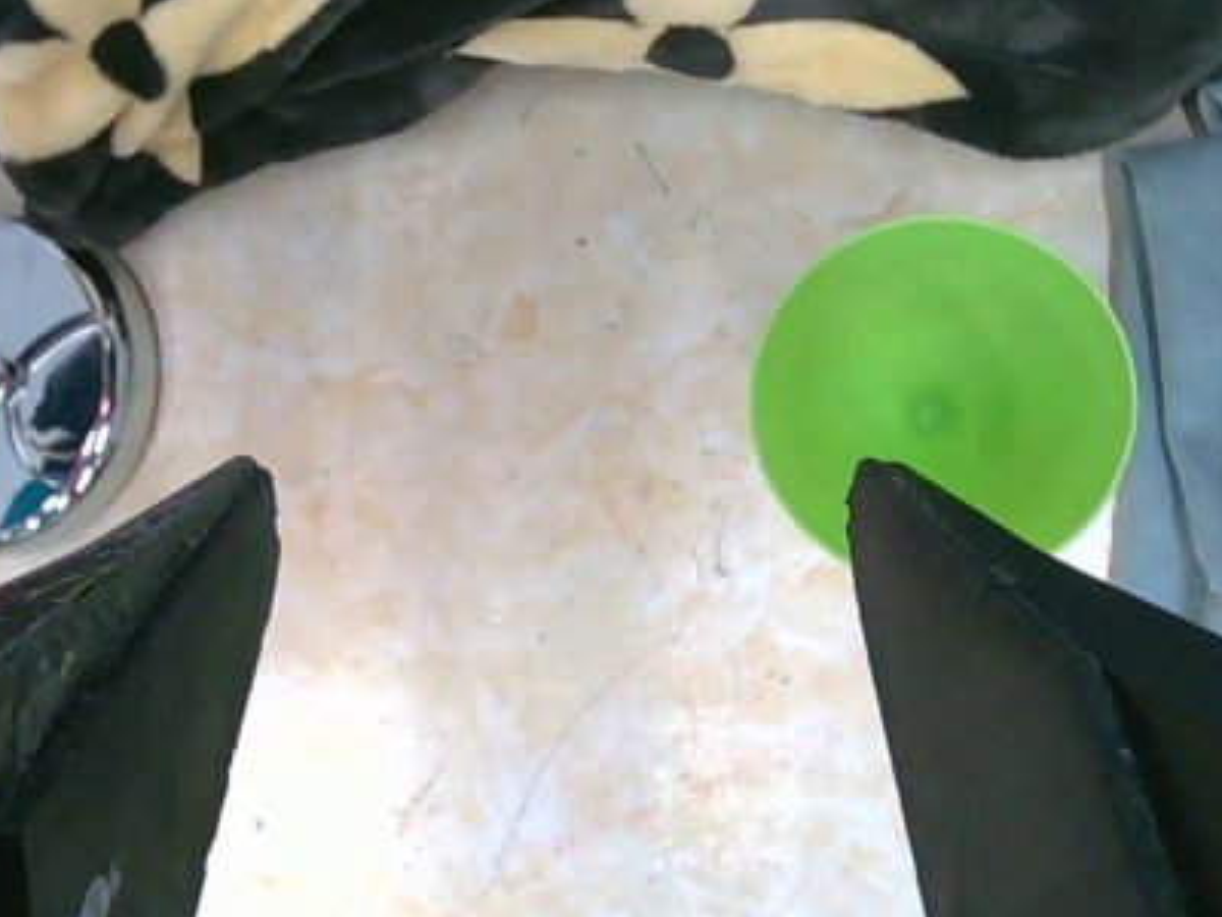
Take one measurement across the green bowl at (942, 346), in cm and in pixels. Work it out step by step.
Real size ≈ 8.2 cm
Edge pixels: (751, 391), (1133, 380)
Size in the image = √((1133 - 751)² + (391 - 380)²) = 382 px
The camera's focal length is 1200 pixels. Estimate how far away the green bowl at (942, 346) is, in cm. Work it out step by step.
Distance = focal length × real size / size in the image = 1200 × 8.2 / 382 = 25.8 cm
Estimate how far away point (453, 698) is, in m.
0.46
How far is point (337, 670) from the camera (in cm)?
46.8
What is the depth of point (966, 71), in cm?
37.0
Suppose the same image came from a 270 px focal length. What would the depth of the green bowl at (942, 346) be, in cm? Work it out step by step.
Distance = focal length × real size / size in the image = 270 × 8.2 / 382 = 5.8 cm
